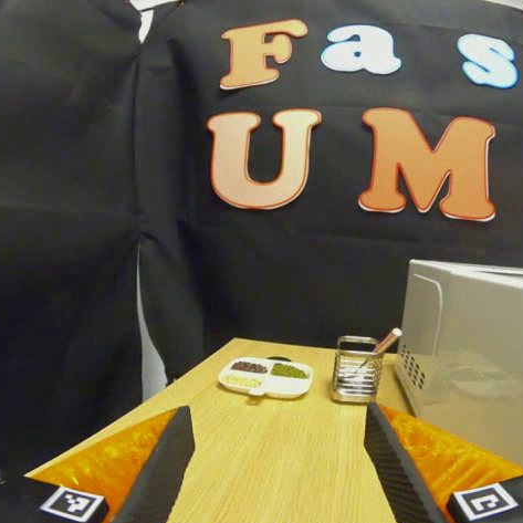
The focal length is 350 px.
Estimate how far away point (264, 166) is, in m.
0.91
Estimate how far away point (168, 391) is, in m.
0.46
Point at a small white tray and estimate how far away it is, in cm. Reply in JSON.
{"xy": [260, 385], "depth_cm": 51.1}
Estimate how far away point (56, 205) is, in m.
0.71
